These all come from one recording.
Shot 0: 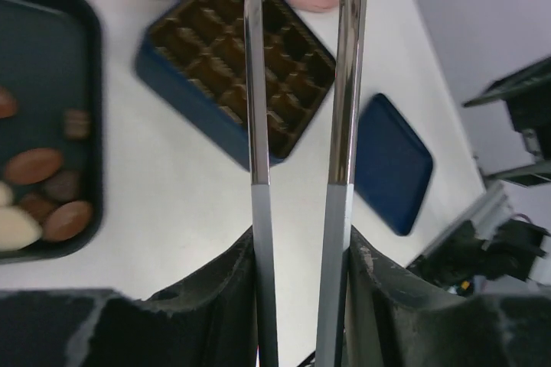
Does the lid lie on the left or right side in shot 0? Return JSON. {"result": "right"}
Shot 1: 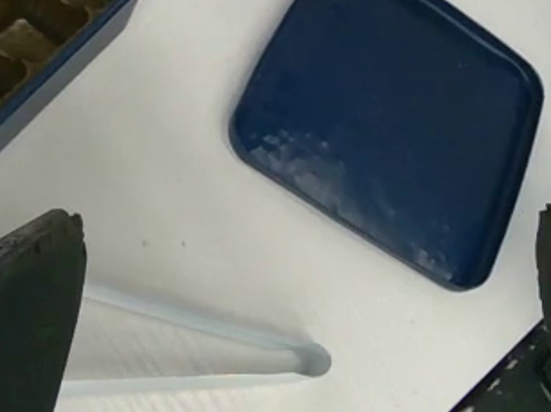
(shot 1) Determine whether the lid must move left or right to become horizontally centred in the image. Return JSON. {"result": "left"}
